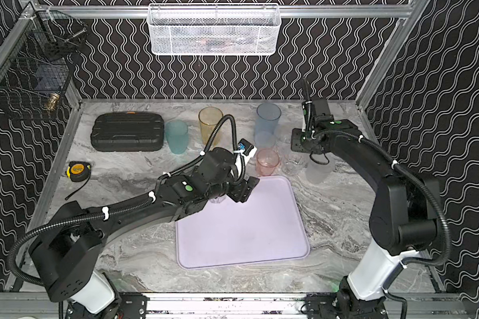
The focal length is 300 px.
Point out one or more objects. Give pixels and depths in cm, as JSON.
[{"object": "white wire mesh basket", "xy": [225, 35], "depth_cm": 62.2}, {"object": "black plastic tool case", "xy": [112, 132], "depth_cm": 104.0}]
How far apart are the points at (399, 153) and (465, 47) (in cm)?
39.3
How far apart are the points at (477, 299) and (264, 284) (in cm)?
50.4
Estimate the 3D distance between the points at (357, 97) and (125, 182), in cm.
98.7
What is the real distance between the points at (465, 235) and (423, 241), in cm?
39.3
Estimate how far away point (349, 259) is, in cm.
84.7
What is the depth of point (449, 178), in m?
0.802
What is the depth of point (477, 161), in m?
0.718
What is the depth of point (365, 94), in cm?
120.4
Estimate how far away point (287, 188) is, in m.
0.975
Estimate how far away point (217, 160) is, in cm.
61.2
